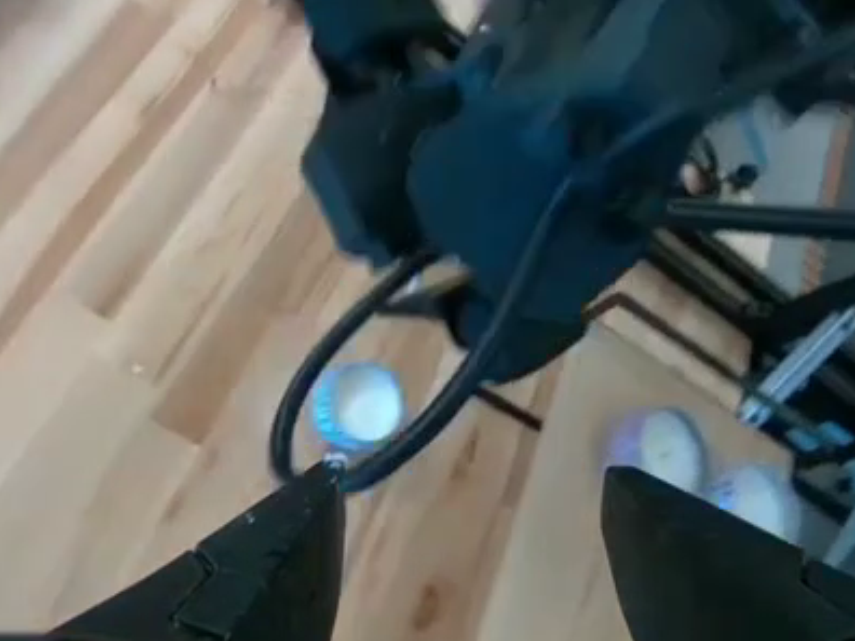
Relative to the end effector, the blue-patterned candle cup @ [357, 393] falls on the left.
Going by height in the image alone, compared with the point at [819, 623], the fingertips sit higher.
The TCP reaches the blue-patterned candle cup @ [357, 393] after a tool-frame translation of 5.1 cm to the left, 12.1 cm down and 37.3 cm forward.
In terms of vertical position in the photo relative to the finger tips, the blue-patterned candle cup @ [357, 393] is further up.
